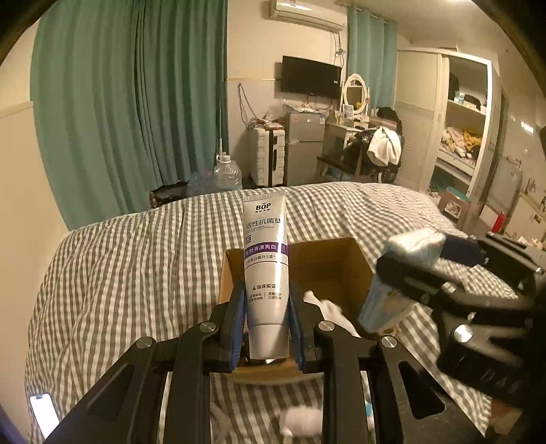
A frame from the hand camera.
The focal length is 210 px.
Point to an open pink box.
not visible
How far from the camera would you say the cardboard box is, in cm? Round it. Just the number.
36
Point column 282, row 83 — depth, in cm? Round it. Just the number.
183
